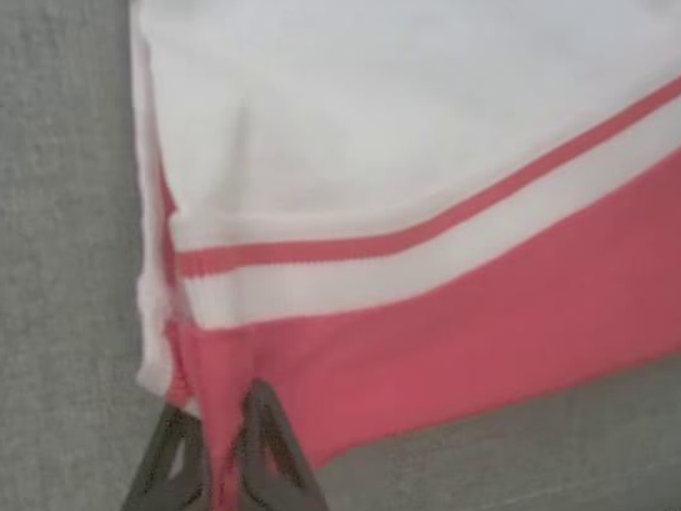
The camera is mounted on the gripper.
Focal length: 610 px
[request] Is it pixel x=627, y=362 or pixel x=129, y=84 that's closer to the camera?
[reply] pixel x=129, y=84
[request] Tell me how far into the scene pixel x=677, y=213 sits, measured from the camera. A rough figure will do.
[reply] about 15cm
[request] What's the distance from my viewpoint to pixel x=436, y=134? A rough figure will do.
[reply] about 13cm
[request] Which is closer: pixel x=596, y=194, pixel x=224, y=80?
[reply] pixel x=224, y=80
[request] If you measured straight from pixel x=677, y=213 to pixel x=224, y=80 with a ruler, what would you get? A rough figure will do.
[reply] about 11cm
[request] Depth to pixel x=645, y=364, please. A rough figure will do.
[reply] about 16cm
